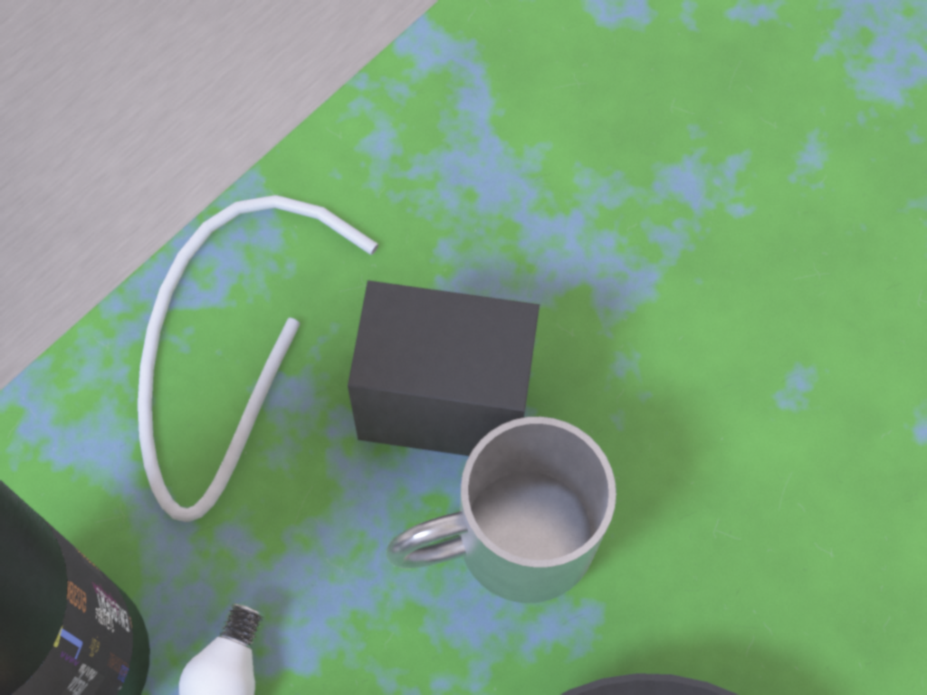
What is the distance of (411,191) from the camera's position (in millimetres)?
749

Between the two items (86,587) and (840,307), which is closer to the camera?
(86,587)

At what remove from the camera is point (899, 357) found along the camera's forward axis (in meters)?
0.72

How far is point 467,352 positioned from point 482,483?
7.8 cm

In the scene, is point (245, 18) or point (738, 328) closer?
point (738, 328)

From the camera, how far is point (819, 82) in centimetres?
77.7

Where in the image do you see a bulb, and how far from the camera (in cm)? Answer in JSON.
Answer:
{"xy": [225, 659], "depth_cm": 62.9}

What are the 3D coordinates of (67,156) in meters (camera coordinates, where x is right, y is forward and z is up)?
(-0.482, 1.693, 0.233)

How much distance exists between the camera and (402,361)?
625 mm

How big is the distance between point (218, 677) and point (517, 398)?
0.18 meters

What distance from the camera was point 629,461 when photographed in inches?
27.42

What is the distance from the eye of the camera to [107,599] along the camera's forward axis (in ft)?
1.91

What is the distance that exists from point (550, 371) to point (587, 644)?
0.14 m

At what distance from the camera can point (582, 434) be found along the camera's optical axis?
61.5cm

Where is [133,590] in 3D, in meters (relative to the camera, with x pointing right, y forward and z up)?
(-0.159, 0.670, -0.117)

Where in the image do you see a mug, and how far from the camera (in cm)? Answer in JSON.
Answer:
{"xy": [522, 512], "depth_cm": 68.2}

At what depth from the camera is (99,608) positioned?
0.56 m

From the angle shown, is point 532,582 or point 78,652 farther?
point 532,582

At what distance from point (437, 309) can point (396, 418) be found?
0.06 meters
